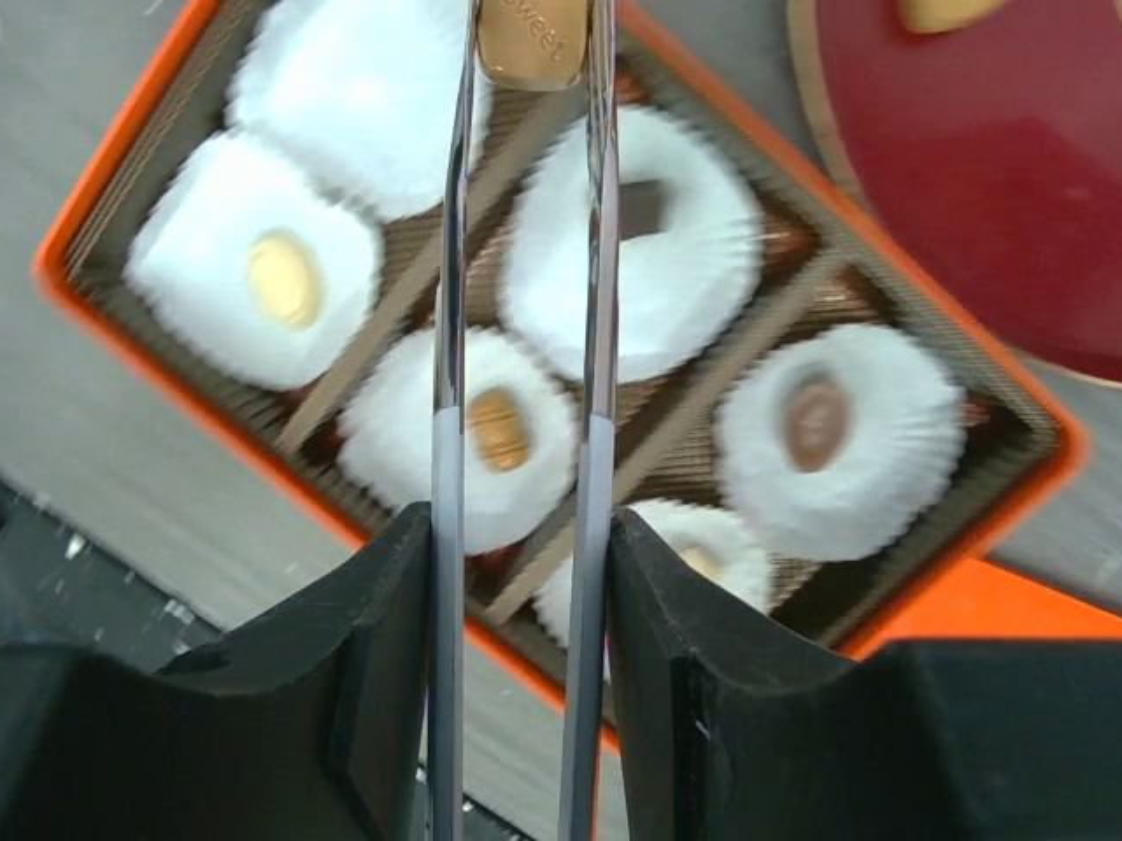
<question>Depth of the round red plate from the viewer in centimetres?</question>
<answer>~27.5 centimeters</answer>
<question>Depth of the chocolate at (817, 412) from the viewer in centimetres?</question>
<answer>~28.9 centimeters</answer>
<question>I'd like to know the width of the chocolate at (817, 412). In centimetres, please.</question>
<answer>~2.4 centimeters</answer>
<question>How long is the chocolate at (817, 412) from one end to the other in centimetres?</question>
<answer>~3.6 centimeters</answer>
